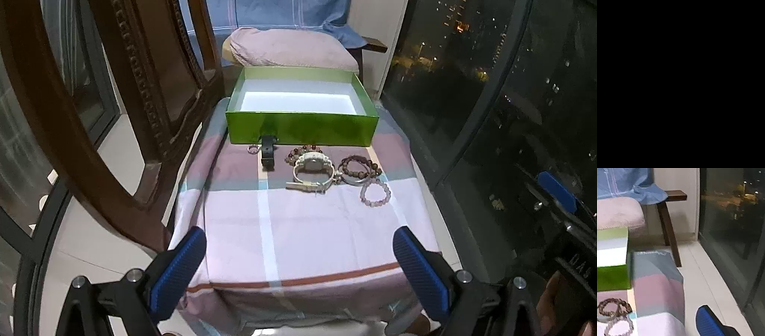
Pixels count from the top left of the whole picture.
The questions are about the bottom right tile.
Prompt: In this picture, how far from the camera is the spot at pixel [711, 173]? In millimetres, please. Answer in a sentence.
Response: The range from the camera to the spot at pixel [711, 173] is 1202mm.

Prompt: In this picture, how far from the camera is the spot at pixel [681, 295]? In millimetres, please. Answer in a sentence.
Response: The range from the camera to the spot at pixel [681, 295] is 470mm.

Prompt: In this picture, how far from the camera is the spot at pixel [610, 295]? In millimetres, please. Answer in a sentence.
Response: The range from the camera to the spot at pixel [610, 295] is 403mm.

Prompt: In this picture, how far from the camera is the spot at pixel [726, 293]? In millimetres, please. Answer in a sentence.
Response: The range from the camera to the spot at pixel [726, 293] is 1067mm.

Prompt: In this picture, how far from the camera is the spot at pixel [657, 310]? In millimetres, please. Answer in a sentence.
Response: The range from the camera to the spot at pixel [657, 310] is 371mm.

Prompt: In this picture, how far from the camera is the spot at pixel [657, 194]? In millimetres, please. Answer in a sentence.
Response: The range from the camera to the spot at pixel [657, 194] is 1068mm.

